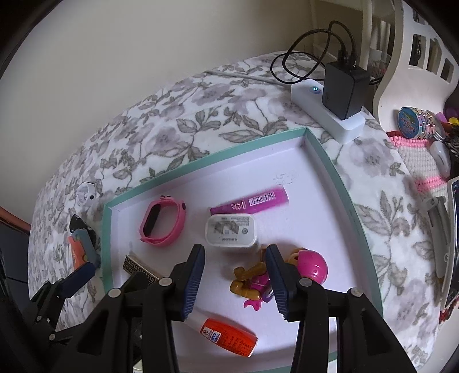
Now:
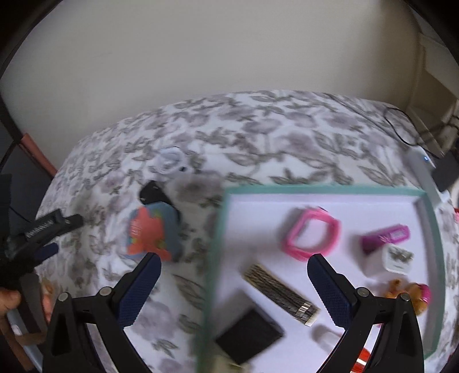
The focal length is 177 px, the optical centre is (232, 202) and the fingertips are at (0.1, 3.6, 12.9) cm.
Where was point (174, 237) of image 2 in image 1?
[91, 250]
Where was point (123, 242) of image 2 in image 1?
[72, 264]
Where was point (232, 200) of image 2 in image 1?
[114, 211]
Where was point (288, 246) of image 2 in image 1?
[142, 238]
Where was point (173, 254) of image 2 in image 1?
[94, 263]
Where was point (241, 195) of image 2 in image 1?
[117, 205]
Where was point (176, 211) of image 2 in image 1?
[89, 231]
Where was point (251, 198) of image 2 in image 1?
[125, 205]
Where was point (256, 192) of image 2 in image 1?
[124, 199]
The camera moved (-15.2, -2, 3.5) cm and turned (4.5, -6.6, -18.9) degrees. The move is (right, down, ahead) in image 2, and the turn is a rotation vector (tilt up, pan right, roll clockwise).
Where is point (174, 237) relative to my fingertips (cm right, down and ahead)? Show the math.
Match in image 1: (91, 250)
Lens distortion: too large to triangulate
Estimated depth ~ 19.7 cm
Right of the camera ~ -6.8 cm
Down from the camera ~ 4.1 cm
Offset = (right, down, depth) - fingertips = (-6.8, 4.1, 19.7) - (0.1, 3.6, 12.9) = (-6.9, 0.5, 6.8) cm
Between the fingers? no
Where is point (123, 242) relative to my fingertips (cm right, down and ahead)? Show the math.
Match in image 1: (72, 264)
Lens distortion: too large to triangulate
Estimated depth ~ 22.8 cm
Right of the camera ~ -16.6 cm
Down from the camera ~ 6.2 cm
Offset = (right, down, depth) - fingertips = (-16.6, 6.2, 22.8) - (0.1, 3.6, 12.9) = (-16.7, 2.6, 9.9) cm
Between the fingers? no
